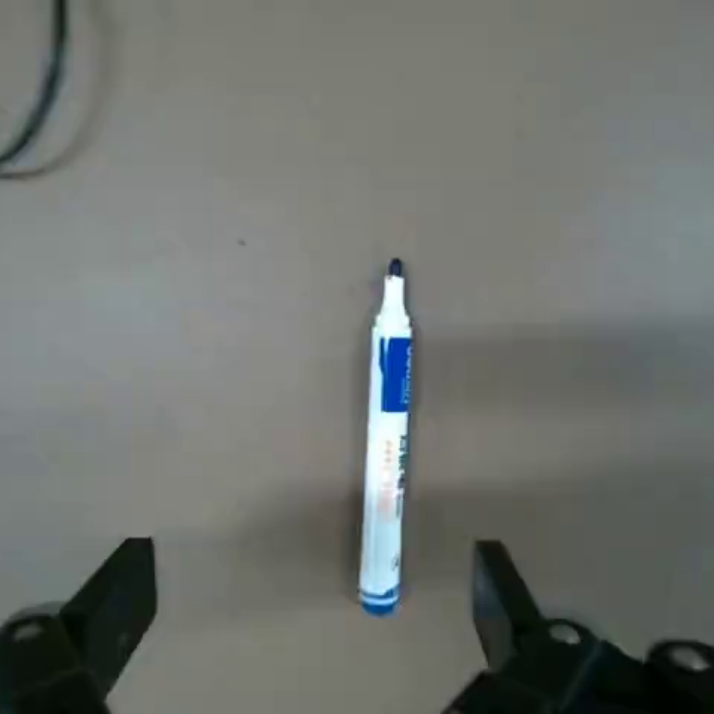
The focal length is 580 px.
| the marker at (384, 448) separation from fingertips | 70 millimeters |
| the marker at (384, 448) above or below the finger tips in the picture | above |
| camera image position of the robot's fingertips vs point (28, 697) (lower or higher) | higher |
